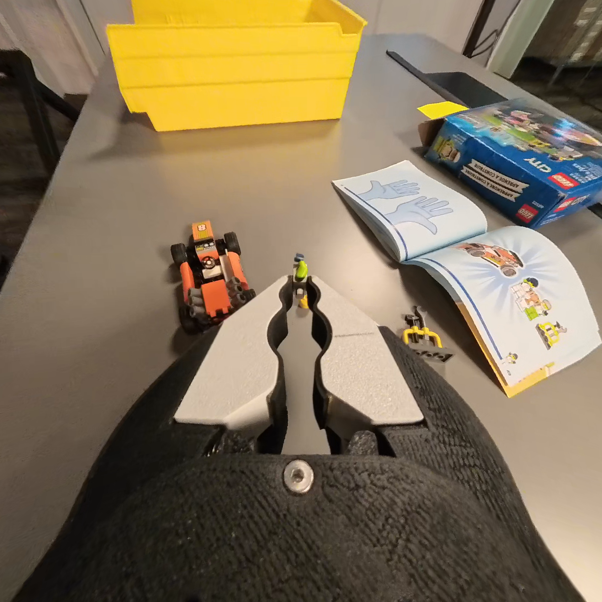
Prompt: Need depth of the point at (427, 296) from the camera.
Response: 21.3 cm

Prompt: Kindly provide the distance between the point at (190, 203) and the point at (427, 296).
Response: 25.0 cm

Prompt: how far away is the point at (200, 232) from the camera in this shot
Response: 22.2 cm

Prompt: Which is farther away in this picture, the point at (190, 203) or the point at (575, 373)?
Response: the point at (190, 203)

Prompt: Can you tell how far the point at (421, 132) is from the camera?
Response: 33.4 cm

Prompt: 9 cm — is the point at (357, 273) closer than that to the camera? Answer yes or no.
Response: no

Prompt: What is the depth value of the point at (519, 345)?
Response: 17.9 cm

